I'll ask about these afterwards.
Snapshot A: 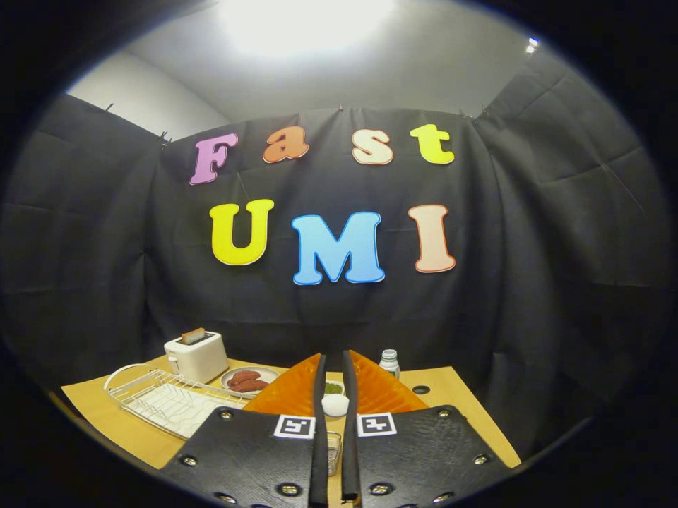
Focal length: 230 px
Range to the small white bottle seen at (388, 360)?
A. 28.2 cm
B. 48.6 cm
B.
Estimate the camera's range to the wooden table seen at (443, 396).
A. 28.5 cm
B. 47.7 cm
B.
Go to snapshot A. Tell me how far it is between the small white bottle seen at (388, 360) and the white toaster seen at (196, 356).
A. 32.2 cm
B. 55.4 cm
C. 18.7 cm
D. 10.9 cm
B.
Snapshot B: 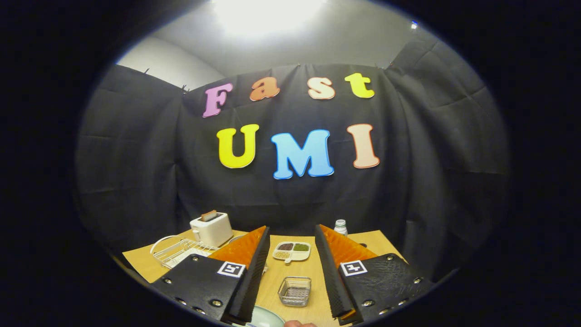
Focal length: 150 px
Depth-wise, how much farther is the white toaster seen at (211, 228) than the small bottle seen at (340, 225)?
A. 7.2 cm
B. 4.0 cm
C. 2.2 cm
A.
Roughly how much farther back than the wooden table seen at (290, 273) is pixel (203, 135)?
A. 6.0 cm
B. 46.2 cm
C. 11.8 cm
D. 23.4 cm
B.
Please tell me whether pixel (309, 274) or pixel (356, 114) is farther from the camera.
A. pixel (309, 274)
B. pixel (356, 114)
B.
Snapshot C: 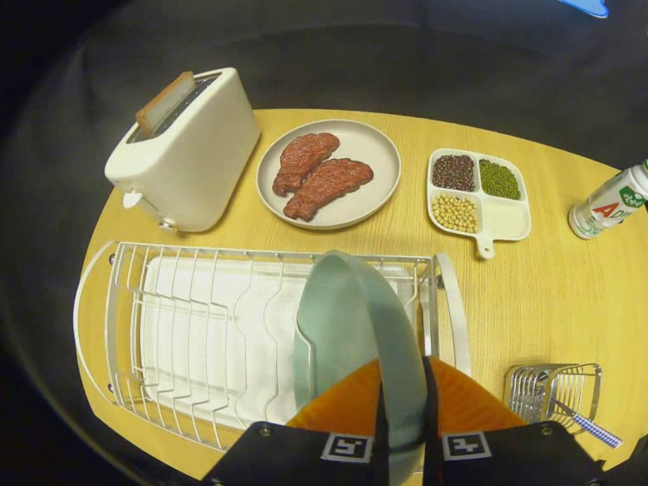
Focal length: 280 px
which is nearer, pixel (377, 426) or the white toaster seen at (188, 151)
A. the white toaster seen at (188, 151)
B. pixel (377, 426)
B.
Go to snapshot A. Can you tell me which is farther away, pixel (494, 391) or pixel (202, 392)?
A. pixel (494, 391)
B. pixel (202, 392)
A.
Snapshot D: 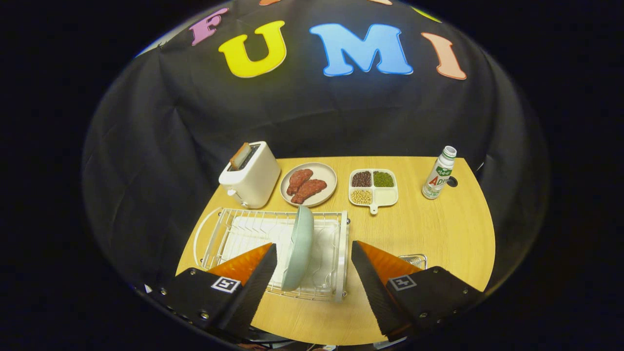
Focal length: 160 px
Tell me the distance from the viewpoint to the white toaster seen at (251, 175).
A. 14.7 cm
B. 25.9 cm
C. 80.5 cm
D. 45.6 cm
D.
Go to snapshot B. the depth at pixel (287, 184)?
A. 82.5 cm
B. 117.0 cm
A.
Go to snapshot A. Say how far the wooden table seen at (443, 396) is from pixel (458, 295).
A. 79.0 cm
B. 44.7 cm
B.
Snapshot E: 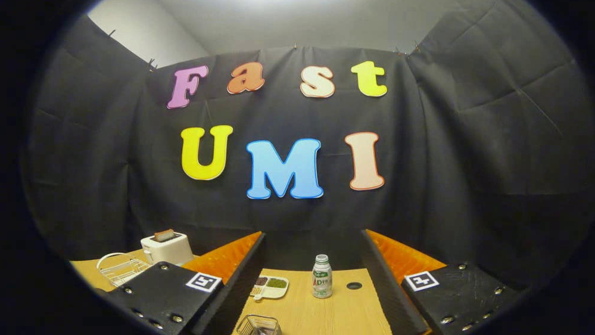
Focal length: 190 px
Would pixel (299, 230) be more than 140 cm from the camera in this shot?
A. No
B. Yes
A.
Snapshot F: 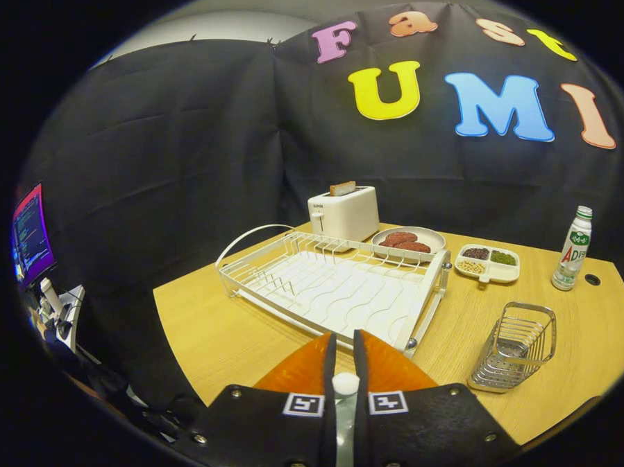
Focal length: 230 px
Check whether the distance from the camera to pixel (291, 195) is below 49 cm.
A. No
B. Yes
A.
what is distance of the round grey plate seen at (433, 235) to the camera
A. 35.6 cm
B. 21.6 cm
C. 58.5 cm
C.
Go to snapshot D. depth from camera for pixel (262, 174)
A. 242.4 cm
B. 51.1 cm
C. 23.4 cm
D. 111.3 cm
B.
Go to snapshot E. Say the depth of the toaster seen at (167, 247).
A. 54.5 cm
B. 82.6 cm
A.
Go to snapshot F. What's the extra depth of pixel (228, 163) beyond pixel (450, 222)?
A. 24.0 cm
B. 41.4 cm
A.
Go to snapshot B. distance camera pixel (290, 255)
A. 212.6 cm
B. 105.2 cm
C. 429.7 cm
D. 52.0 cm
D.
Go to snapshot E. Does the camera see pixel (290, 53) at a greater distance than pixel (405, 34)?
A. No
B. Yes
A.
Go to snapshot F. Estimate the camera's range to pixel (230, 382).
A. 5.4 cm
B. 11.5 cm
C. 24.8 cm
C.
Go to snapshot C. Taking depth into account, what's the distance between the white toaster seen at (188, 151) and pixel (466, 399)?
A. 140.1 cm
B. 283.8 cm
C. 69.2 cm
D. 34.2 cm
D.
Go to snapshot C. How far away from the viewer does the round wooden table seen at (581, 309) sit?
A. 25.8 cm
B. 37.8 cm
A.
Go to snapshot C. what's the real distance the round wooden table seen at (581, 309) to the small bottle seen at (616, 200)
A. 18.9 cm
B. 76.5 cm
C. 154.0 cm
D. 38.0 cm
A.
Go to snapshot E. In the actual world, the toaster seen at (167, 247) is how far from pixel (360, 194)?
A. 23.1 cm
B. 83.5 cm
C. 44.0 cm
B.
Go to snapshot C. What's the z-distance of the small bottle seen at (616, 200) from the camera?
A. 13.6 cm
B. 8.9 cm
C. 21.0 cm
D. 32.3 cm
C.
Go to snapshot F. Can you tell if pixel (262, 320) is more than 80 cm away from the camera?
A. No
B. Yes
A.
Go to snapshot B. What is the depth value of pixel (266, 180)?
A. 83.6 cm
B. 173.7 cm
A.
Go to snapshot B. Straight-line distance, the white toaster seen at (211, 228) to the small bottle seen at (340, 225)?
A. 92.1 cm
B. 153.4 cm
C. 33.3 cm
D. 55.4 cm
D.
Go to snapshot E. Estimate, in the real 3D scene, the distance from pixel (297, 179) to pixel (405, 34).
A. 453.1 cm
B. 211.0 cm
B.
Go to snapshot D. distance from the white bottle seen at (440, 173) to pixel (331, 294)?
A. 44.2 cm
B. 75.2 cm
A.
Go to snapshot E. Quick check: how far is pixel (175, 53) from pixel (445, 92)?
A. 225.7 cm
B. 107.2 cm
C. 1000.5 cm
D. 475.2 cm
A.
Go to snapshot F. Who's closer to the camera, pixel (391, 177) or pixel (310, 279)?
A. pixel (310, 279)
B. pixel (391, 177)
A.
